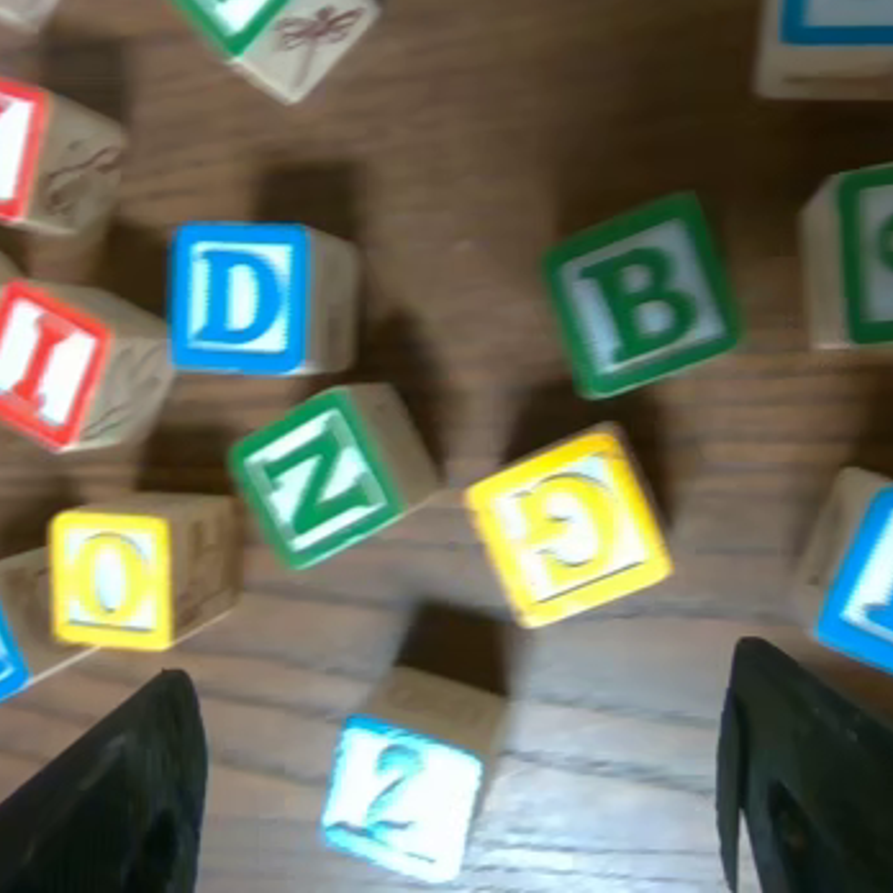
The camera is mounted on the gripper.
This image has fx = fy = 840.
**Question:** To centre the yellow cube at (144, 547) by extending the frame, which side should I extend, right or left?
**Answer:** left

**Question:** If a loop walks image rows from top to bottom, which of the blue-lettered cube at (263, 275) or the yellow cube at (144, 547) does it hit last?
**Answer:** the yellow cube

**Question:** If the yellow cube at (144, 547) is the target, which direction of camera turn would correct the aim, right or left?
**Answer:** left

